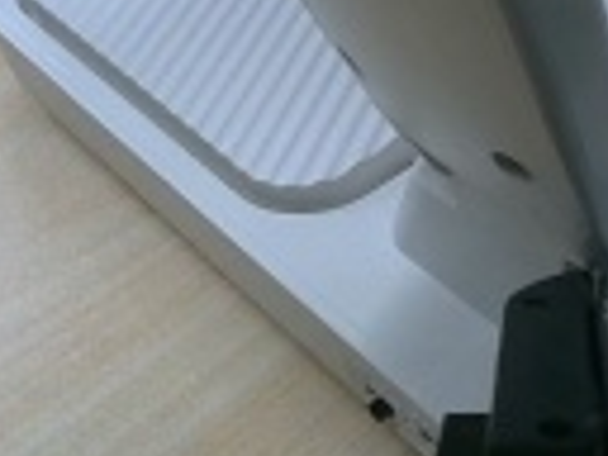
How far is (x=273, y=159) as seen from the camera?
14.5cm

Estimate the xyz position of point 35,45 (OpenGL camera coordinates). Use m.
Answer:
(-0.042, 0.030, -0.188)

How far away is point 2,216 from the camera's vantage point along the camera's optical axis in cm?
18.9

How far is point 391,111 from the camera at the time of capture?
99mm

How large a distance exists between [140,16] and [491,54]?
113 mm

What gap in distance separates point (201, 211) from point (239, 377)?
0.024 m

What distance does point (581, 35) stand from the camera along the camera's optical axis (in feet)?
0.225

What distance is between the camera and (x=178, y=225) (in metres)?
0.170

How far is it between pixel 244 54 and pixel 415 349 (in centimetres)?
6.7

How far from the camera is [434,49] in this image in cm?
7.9

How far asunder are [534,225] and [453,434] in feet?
0.072

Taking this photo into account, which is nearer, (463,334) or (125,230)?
(463,334)

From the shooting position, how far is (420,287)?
123 mm

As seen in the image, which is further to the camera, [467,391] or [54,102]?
[54,102]

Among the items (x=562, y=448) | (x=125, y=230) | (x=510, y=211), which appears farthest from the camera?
(x=125, y=230)

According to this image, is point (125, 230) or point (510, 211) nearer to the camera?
point (510, 211)

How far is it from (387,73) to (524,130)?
0.018 m

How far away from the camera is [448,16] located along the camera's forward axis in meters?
0.072

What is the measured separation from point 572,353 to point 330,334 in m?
0.052

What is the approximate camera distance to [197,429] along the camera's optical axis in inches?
5.85

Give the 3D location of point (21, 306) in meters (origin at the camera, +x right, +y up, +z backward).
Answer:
(-0.041, -0.012, -0.173)

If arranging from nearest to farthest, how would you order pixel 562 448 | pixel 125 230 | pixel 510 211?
pixel 562 448 → pixel 510 211 → pixel 125 230

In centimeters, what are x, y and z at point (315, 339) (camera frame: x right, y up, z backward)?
(0.2, -1.5, -14.3)
